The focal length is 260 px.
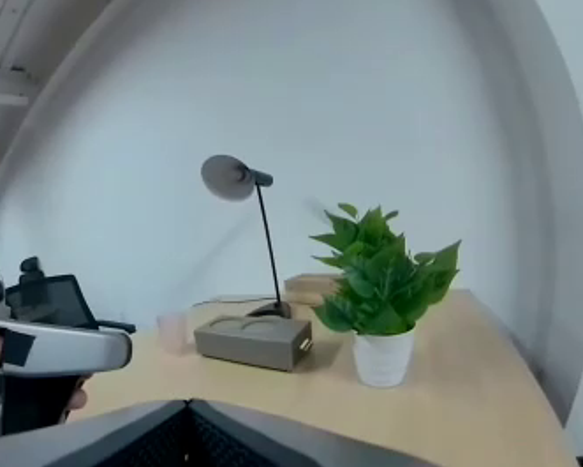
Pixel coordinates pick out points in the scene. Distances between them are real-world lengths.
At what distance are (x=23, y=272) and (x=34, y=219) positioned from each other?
0.647 meters

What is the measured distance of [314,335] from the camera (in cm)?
64.0

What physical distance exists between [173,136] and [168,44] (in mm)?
508

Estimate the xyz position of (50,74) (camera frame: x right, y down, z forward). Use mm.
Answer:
(-1780, -1424, 1453)

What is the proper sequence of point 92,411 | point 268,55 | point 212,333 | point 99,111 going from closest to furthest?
point 92,411 < point 212,333 < point 268,55 < point 99,111

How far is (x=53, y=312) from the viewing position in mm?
980

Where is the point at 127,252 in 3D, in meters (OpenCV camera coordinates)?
(-0.958, 0.095, 1.376)

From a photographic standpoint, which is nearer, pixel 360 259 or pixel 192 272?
pixel 360 259

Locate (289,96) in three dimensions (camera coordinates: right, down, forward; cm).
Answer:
(1.6, -51.5, 100.5)

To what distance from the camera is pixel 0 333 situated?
8.2 cm

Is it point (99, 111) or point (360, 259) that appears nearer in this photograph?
point (360, 259)

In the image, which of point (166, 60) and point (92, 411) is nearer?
point (92, 411)

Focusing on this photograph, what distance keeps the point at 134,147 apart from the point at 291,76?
0.902m

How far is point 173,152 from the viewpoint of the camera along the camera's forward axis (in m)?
1.198

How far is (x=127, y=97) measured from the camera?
1.278 metres

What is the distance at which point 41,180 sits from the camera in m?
1.728

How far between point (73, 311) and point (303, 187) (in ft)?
4.446

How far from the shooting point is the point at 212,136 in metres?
1.123

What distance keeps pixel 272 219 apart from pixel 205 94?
0.644 metres

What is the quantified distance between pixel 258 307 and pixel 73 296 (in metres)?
1.119

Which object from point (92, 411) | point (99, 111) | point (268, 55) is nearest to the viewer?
point (92, 411)

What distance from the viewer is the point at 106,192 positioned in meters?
1.398

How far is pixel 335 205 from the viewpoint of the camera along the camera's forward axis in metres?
0.988
